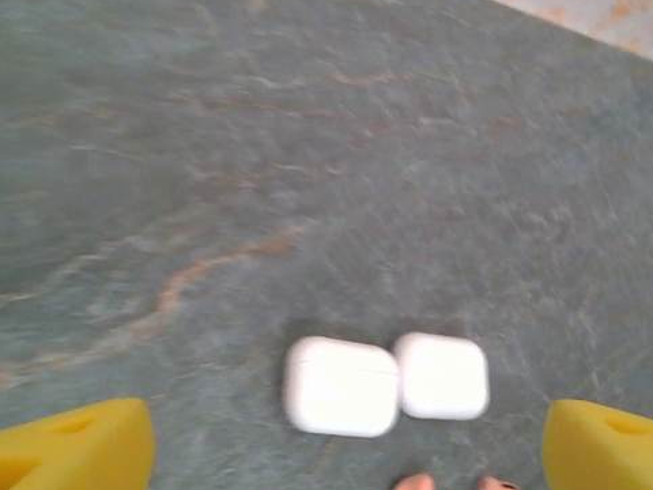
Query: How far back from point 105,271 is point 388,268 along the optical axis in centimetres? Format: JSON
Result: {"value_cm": 7.7}
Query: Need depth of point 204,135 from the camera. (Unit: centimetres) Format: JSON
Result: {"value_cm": 28.9}
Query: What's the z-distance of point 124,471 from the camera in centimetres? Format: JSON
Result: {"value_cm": 8.5}
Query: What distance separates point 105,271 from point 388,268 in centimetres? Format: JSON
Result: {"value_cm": 15.6}
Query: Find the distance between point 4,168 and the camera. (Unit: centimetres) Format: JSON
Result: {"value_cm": 23.6}
